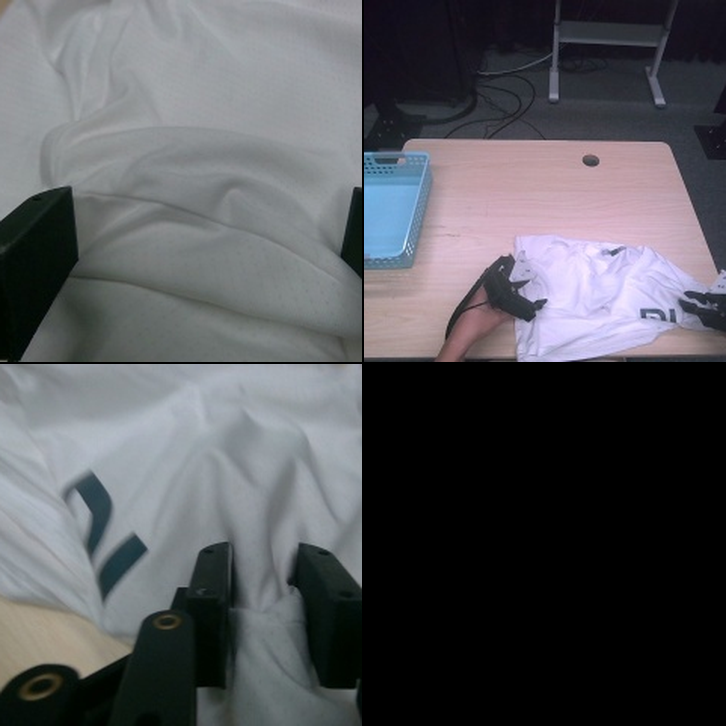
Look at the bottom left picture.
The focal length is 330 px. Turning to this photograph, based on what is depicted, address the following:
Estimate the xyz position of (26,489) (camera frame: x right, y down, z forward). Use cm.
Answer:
(-8.2, -3.0, 19.1)

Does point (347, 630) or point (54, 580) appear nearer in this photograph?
point (347, 630)

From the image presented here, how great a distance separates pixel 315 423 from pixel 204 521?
0.273ft

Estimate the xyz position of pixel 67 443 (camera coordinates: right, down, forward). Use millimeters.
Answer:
(-62, -57, 193)

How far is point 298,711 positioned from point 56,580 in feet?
0.410

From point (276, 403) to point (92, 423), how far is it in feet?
0.339

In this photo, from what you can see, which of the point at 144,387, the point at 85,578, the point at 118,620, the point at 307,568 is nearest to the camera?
the point at 307,568

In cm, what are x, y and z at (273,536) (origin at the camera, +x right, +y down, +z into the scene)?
(3.5, -0.3, 11.9)

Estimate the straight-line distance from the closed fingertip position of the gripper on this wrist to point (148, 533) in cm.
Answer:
5.4

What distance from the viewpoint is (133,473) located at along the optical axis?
0.172 meters

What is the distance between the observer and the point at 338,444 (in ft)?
0.498

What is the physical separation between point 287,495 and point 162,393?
0.332 ft

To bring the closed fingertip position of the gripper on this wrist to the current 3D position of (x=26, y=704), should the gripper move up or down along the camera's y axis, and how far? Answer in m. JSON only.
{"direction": "down", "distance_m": 0.018}

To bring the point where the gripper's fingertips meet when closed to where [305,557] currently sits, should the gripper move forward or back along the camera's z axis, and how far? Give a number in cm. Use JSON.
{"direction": "back", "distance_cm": 2.1}

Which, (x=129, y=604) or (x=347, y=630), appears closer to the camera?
(x=347, y=630)

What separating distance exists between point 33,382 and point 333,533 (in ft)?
0.625

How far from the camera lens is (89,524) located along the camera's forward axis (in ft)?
0.545

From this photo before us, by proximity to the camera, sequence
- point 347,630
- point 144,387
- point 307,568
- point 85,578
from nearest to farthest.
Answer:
point 347,630 < point 307,568 < point 85,578 < point 144,387

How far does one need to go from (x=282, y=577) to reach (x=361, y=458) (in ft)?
0.272

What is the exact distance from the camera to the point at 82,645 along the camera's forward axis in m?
0.150

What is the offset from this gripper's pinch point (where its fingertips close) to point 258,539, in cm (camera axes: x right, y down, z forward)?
(0.2, -0.8, 0.4)

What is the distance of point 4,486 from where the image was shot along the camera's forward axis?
0.194 m

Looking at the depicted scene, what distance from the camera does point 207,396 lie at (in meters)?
0.179

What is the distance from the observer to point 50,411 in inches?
7.97

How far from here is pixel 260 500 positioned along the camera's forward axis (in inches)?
4.92

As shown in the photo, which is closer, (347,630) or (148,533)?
(347,630)

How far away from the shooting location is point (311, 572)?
3.28 inches
